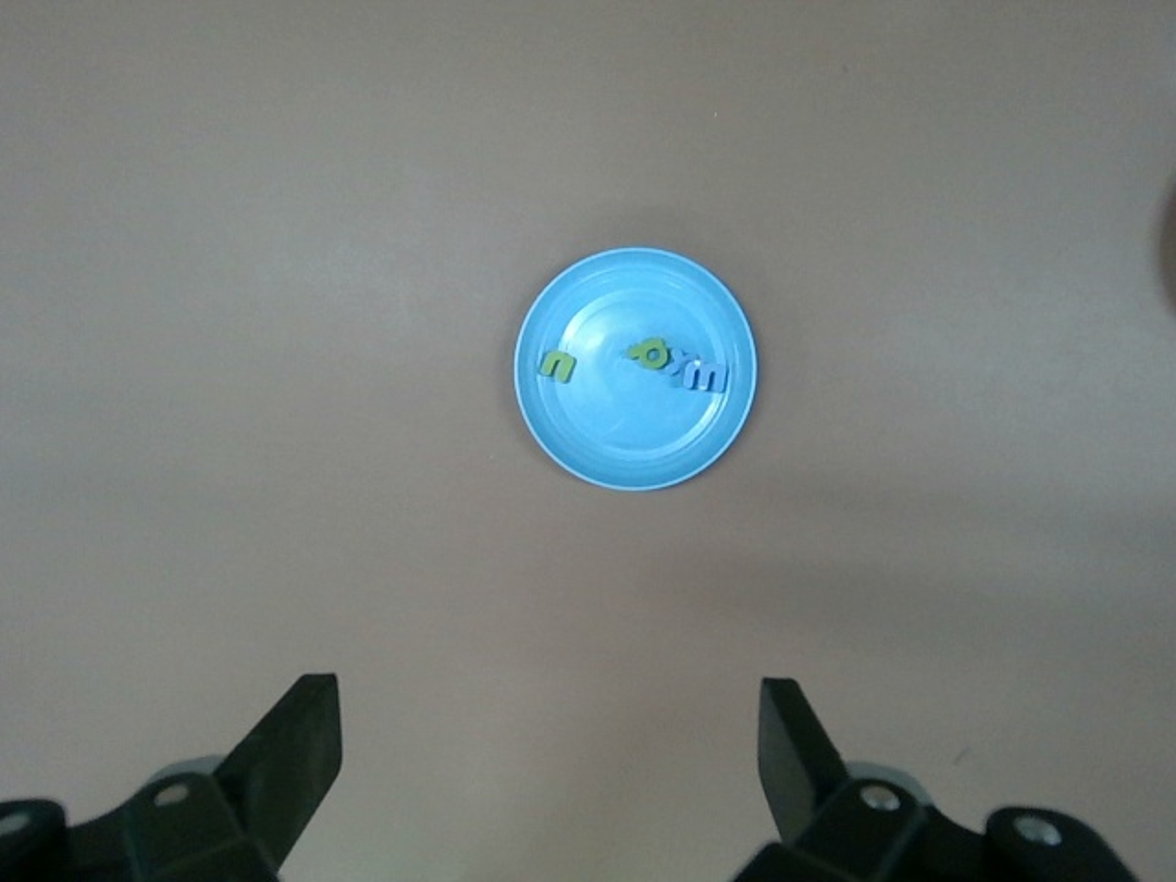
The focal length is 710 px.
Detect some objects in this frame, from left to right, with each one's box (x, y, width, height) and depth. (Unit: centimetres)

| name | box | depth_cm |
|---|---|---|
| blue plate | [514, 248, 243, 243] | 61.0 |
| green letter n | [538, 351, 39, 33] | 60.7 |
| blue letter m | [682, 360, 46, 33] | 60.3 |

